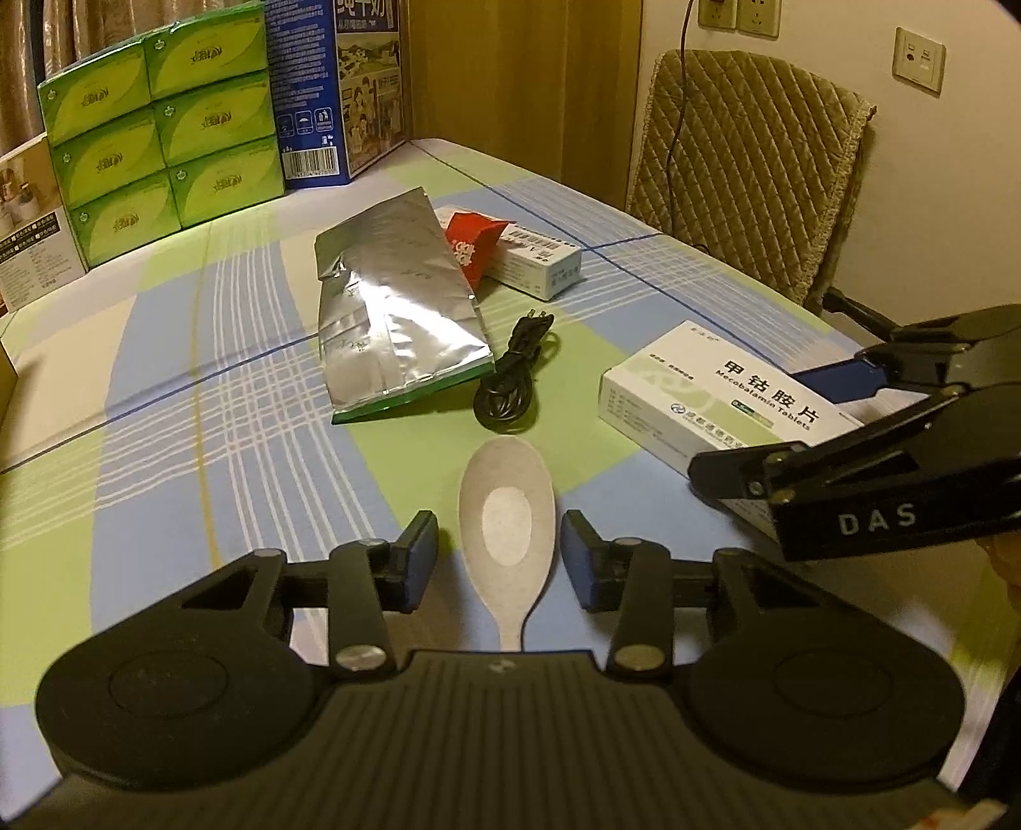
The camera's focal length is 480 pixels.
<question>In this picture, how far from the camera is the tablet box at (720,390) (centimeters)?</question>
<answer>That's 19.2 centimeters.</answer>
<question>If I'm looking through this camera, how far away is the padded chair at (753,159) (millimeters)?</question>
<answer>The camera is 625 millimeters from the padded chair at (753,159).</answer>
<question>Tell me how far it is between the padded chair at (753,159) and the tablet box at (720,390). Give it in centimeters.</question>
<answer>About 66.5 centimeters, straight-line.</answer>
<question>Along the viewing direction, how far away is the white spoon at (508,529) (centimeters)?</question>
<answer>Estimated at 15.8 centimeters.</answer>
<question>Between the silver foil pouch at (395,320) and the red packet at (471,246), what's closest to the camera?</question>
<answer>I'd say the silver foil pouch.</answer>
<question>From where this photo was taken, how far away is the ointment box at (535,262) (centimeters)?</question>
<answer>28.4 centimeters.</answer>
